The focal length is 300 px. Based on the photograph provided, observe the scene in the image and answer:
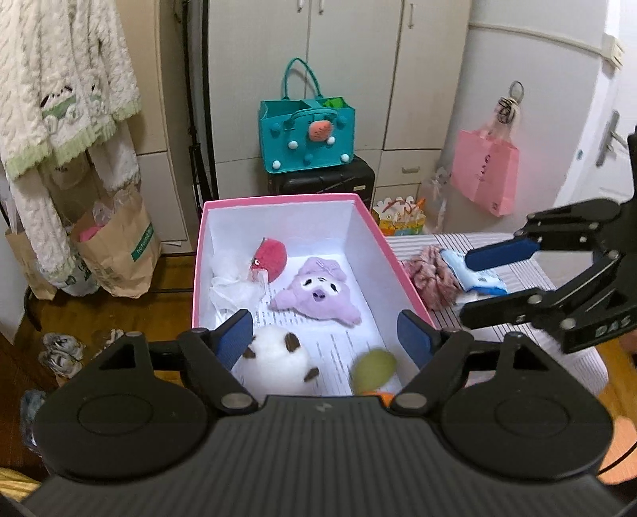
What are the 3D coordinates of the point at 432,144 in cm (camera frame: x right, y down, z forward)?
(52.1, -47.3, 127.5)

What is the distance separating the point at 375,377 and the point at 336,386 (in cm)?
4.6

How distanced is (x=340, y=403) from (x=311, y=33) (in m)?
1.055

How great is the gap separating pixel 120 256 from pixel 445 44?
148.1 cm

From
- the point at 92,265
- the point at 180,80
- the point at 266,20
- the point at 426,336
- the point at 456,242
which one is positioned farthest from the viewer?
the point at 180,80

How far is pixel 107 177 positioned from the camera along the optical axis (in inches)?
34.06

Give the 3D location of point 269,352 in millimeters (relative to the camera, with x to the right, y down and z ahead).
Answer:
(-47, 96, 252)

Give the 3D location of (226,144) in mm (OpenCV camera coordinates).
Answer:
(-337, -361, 977)

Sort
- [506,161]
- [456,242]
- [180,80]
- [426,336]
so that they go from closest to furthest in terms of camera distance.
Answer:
[426,336]
[456,242]
[506,161]
[180,80]

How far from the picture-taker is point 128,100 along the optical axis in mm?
708

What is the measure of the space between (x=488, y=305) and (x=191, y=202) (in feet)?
4.419

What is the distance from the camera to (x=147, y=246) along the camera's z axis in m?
0.972

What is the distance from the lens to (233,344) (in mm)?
121

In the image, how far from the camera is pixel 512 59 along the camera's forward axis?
2.575 feet

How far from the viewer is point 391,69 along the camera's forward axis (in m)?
0.977

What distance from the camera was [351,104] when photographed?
3.385ft

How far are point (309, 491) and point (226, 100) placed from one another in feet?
3.404

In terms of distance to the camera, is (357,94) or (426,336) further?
(357,94)

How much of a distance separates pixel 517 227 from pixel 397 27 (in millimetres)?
874

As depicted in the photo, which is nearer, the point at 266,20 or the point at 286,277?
the point at 286,277

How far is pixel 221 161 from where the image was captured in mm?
1011

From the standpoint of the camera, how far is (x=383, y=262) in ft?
1.100

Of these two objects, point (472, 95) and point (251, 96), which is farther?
point (472, 95)
